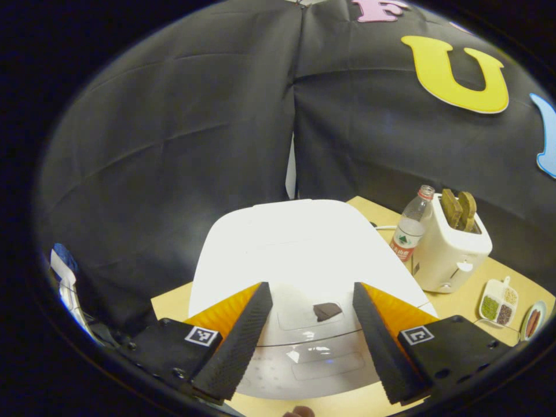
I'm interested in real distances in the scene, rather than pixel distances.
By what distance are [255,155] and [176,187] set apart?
277 millimetres

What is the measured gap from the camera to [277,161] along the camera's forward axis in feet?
2.059

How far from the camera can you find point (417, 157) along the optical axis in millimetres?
340

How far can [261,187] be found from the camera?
647 mm

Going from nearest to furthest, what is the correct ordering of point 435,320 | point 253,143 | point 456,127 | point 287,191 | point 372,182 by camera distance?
point 435,320 → point 456,127 → point 372,182 → point 253,143 → point 287,191

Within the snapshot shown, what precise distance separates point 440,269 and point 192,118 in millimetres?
715

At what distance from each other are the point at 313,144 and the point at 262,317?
0.603m

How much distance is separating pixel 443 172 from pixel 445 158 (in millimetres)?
42

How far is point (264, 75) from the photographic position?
0.456 m

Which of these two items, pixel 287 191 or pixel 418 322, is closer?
pixel 418 322

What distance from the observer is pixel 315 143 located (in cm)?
58.6

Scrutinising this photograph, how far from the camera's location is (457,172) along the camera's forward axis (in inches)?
10.47

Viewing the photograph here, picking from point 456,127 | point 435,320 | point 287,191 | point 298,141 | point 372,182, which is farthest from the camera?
point 287,191

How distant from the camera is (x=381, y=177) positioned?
1.474ft

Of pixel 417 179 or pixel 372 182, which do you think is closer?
pixel 417 179

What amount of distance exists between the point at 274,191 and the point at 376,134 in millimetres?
417

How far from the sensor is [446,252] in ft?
0.627

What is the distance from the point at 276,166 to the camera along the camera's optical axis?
63.7 cm

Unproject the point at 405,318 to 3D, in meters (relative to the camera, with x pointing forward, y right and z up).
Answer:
(0.071, 0.071, -0.075)

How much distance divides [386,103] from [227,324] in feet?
1.795

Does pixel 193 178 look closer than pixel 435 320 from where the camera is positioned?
No

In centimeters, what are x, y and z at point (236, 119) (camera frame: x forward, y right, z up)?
(50.1, -14.2, 30.9)

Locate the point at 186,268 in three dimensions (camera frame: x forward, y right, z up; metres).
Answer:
(0.622, -0.367, -0.255)
